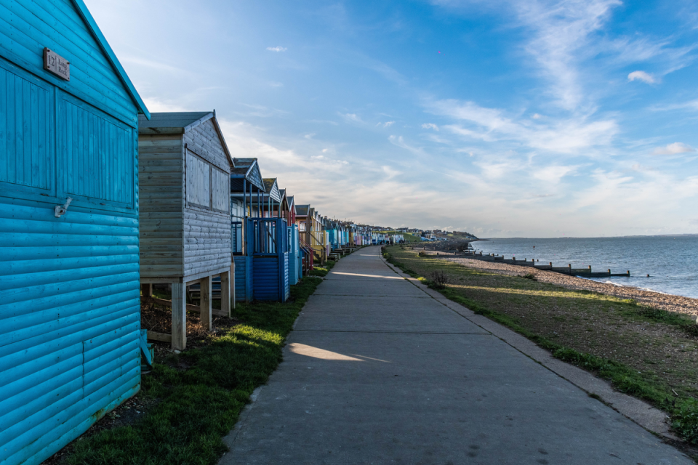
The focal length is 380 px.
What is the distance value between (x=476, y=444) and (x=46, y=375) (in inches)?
162

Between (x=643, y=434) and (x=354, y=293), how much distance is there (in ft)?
35.3

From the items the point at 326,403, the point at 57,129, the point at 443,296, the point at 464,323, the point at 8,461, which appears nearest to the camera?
the point at 8,461

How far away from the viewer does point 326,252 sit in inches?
1282

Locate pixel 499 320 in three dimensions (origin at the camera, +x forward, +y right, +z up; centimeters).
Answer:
(1002, 400, -232)

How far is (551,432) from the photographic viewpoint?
4.12 meters

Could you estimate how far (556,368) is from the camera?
630 centimetres

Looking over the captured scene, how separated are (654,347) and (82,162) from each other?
10.8 m

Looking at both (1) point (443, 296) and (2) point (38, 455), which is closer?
(2) point (38, 455)

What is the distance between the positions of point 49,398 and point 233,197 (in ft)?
39.5

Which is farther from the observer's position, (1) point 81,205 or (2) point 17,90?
(1) point 81,205

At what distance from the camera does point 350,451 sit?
12.1 ft

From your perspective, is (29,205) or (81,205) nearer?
(29,205)

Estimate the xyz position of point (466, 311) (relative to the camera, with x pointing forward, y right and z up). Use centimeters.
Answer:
(1140, 355, -238)

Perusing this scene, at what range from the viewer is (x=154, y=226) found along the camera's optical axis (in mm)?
6852

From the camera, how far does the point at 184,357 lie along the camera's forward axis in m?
6.36

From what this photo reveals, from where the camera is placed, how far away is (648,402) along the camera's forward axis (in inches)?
196

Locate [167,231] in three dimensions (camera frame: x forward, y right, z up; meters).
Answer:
(6.83, -3.28, 0.02)

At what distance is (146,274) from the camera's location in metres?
6.79

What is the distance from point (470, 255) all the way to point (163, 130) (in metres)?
58.7

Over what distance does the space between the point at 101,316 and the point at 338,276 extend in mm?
16755

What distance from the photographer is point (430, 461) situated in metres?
3.54

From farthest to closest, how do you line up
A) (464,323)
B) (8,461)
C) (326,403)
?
(464,323)
(326,403)
(8,461)
